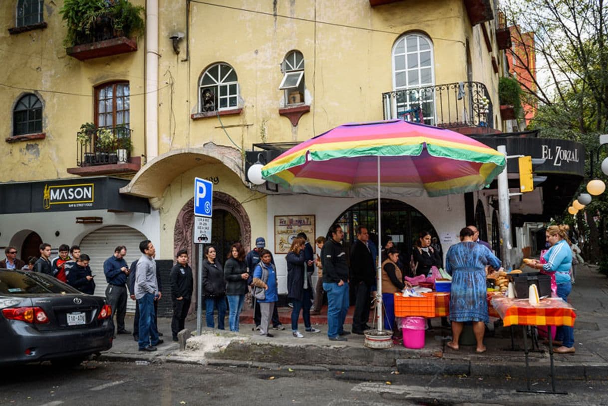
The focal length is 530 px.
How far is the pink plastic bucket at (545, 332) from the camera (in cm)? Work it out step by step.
Edges: (537, 332), (556, 332)
Real span ≈ 28.9 cm
Span in the image = 556 - 537 = 19 px
Depth = focal length × real span / span in the image = 530 × 28.9 / 19 = 806.2 cm
